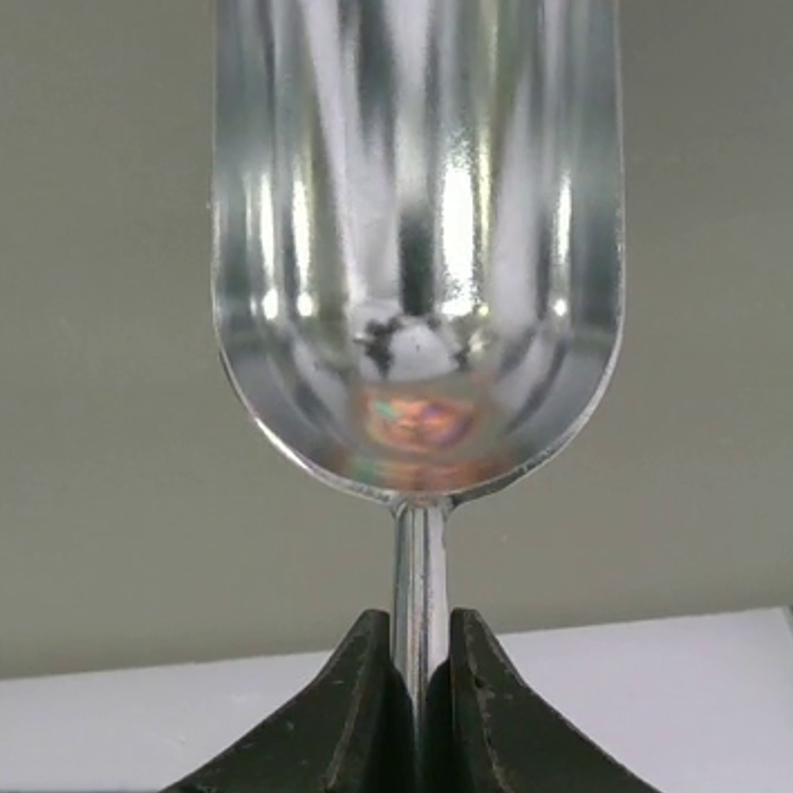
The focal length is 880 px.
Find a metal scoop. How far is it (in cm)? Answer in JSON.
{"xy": [417, 160], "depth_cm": 10.8}
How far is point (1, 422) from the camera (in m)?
0.303
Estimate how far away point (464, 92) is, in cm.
10.7
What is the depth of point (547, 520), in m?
0.445
